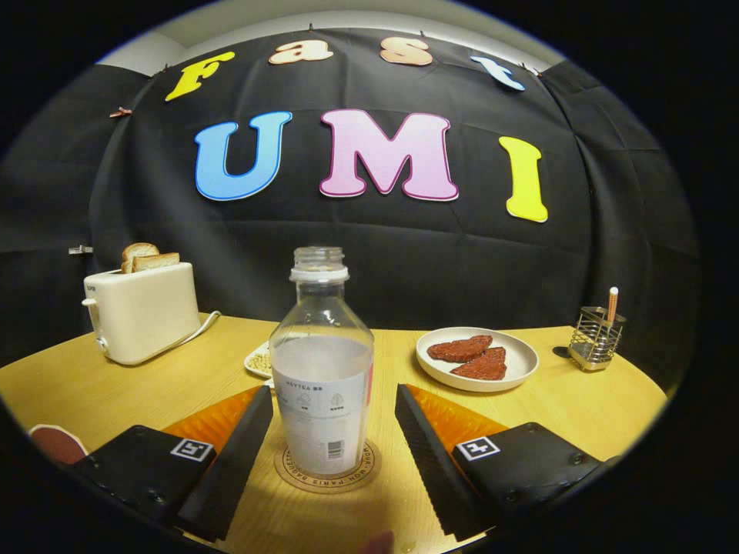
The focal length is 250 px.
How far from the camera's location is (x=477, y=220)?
0.580 metres

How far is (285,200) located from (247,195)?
0.113 m

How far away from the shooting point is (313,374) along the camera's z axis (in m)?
0.106

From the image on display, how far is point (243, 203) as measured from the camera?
1.881 ft

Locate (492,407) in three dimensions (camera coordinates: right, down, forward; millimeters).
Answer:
(151, 171, 233)

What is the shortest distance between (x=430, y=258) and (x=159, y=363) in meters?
0.617

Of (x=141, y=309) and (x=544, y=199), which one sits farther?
(x=544, y=199)

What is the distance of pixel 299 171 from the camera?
1.843ft

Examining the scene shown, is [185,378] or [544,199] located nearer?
[185,378]

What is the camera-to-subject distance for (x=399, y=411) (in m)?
0.132

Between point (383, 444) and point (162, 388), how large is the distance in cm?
30.1

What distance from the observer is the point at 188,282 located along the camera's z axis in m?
0.390

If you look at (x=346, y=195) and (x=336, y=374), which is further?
(x=346, y=195)

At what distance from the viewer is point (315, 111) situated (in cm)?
53.5

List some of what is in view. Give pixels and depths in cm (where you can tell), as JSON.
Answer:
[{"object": "little wire holder", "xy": [595, 338]}, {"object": "light wood-grain table", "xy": [148, 392], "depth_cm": 20.2}, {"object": "cream toaster", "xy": [142, 312], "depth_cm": 27.3}, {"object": "bottle", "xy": [322, 365], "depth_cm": 10.7}, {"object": "round tan coaster", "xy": [329, 483]}, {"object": "small white dish", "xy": [258, 360], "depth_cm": 32.0}]

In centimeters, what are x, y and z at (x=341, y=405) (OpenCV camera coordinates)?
(-1.2, 7.3, 11.0)

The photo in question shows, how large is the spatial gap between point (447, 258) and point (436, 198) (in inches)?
6.64

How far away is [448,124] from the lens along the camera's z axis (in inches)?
21.32
